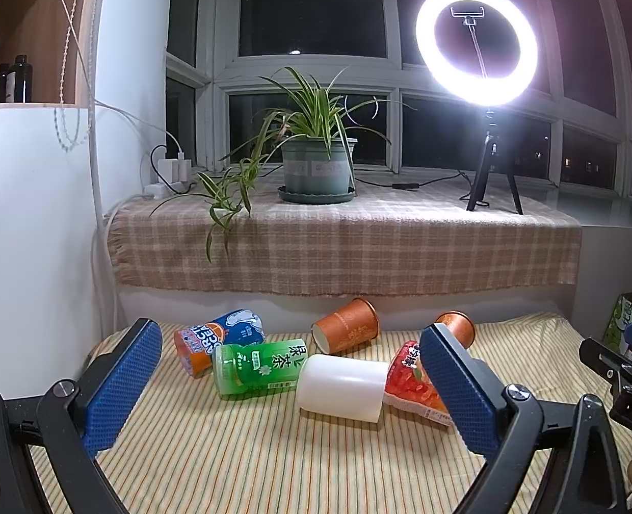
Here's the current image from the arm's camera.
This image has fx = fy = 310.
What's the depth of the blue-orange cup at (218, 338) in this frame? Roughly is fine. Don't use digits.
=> Three hundred ninety-seven millimetres.
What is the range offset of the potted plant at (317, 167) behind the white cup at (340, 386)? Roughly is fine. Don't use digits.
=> Two hundred fifteen millimetres.
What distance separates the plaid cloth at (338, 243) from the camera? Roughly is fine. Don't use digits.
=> Four hundred seventy-six millimetres.
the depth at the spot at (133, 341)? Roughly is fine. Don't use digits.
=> Eighty-six millimetres.
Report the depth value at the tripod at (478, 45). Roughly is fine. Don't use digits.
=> Four hundred fifty-two millimetres.
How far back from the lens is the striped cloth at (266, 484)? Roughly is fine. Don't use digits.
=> Two hundred forty-seven millimetres.
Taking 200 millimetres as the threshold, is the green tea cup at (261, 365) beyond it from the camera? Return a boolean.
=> True
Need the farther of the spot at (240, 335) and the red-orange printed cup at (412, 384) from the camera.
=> The spot at (240, 335).
